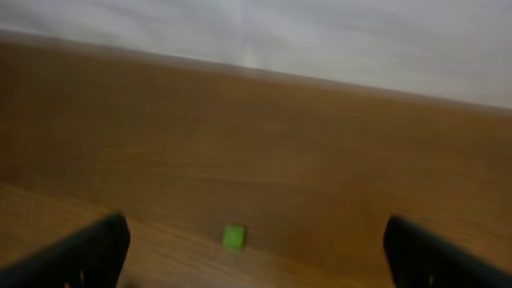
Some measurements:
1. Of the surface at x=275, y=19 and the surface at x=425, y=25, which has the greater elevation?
surface at x=425, y=25
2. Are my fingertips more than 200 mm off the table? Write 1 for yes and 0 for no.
1
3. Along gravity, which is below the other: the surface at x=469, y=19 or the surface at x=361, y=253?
surface at x=361, y=253
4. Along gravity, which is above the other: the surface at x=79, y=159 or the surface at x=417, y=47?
surface at x=417, y=47
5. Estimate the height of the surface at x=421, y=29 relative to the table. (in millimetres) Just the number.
137
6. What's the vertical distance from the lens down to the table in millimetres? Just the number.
408
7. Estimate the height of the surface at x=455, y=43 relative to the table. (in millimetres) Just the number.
121
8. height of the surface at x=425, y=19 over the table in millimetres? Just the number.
155
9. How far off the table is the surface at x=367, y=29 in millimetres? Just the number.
124
